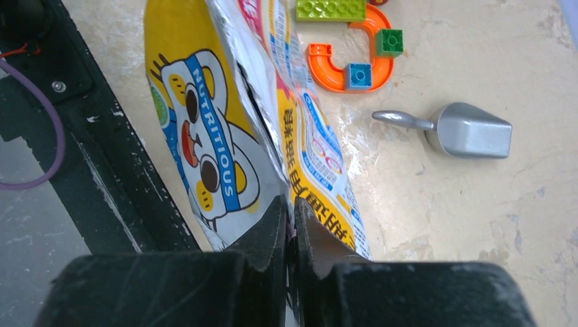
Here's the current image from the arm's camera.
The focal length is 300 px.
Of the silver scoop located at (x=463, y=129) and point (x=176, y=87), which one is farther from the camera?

the silver scoop located at (x=463, y=129)

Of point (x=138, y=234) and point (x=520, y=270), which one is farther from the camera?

point (x=520, y=270)

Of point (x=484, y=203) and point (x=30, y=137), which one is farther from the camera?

point (x=484, y=203)

